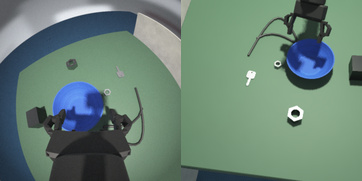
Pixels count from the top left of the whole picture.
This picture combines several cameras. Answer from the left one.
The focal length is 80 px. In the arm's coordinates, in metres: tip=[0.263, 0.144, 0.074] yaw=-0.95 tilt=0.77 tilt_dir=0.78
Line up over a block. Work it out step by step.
Block: at (36, 117)
Going straight down, the gripper lands at: (91, 116)
Gap right in the image: about -0.150 m
Gap up in the image: about -0.013 m
Image right, in the arm's axes = (cos(yaw), sin(yaw)) = (cos(-0.95), sin(-0.95)) = (0.582, -0.813)
Image up, in the arm's axes = (-sin(yaw), cos(yaw)) = (0.813, 0.582)
Move = gap right * image right + gap up * image up = -0.150 * (0.582, -0.813) + (-0.013) * (0.813, 0.582) = (-0.098, 0.114) m
New position = tip + move = (0.263, 0.144) + (-0.098, 0.114) = (0.165, 0.258) m
Length of the move = sqrt((-0.098)^2 + 0.114^2) = 0.150 m
Lined up before moving (within 0.02 m)? 0.150 >= 0.02, so no
